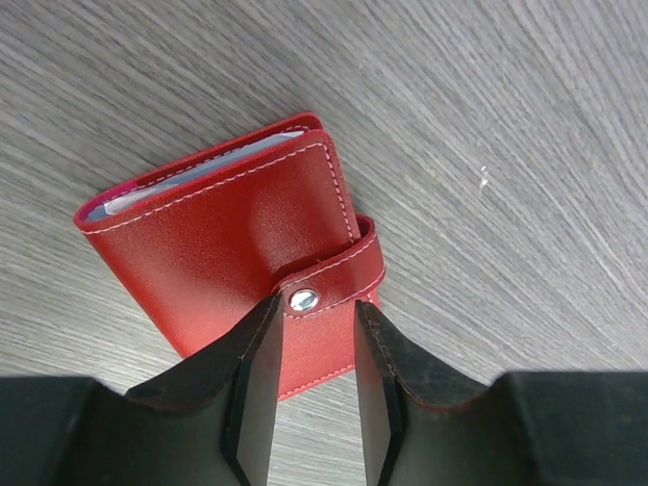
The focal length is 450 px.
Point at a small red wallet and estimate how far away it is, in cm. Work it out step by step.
Position in the image: (233, 228)
Edge pixels: (151, 319), (358, 215)
Apparent size = √((358 − 151)² + (319 − 215)²) = 232 px
Physical size ≈ 7.2 cm
Distance from the camera = focal length × physical size ÷ apparent size = 450 × 7.2 ÷ 232 = 14.0 cm
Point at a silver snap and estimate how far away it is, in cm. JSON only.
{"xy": [303, 299], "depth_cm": 14.8}
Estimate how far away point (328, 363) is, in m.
0.173
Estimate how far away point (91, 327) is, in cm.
16.1
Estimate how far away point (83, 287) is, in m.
0.151
